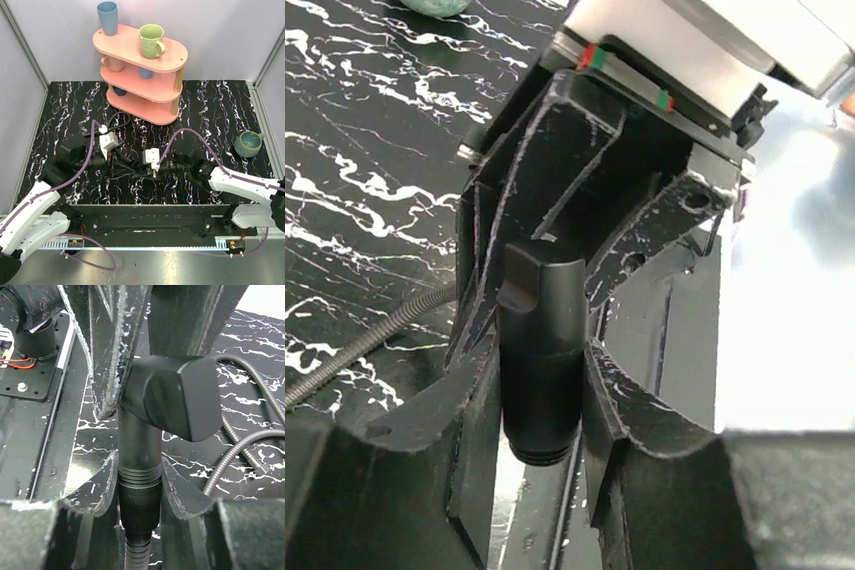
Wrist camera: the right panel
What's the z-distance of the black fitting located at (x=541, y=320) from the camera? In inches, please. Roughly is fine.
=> About 5 in.
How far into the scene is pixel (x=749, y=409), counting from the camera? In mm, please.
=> About 448 mm.
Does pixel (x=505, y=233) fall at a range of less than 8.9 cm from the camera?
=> Nope.
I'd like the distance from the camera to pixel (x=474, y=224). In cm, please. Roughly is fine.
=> About 20 cm.
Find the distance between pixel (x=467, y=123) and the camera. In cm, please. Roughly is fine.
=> About 49 cm.
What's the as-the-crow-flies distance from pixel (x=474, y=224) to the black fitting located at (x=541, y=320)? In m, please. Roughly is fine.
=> About 0.10 m.
